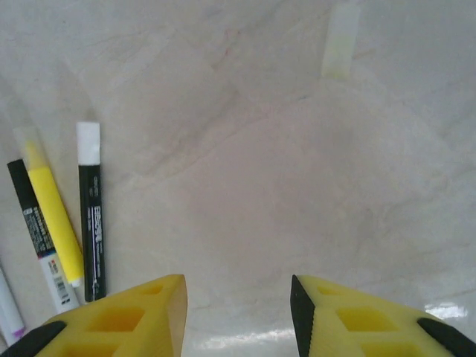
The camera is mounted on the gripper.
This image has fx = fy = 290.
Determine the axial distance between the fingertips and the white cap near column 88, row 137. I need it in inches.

Approximately 5 in.

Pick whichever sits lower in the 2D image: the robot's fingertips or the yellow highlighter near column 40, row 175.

The robot's fingertips.

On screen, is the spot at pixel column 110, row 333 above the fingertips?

No.

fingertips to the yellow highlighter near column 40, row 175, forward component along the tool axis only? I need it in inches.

Approximately 5 in.

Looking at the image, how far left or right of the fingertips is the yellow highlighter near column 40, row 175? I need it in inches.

Left: 6 in.

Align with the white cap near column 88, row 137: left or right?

Left.

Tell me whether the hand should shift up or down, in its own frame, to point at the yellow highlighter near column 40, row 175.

Down.

